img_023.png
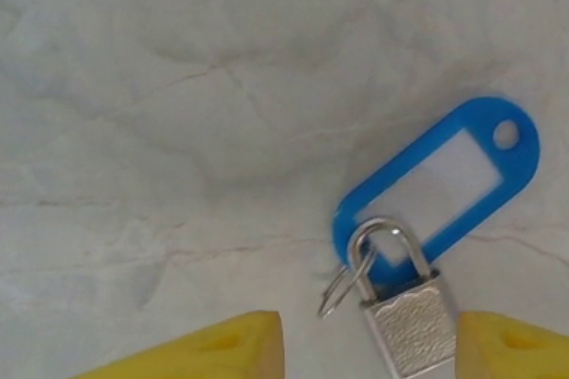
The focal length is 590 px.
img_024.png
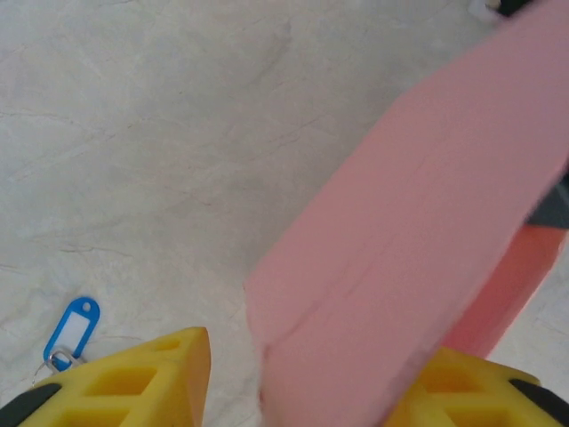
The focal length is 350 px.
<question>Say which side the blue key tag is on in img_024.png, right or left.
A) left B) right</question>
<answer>A) left</answer>
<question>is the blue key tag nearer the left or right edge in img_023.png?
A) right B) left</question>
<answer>A) right</answer>
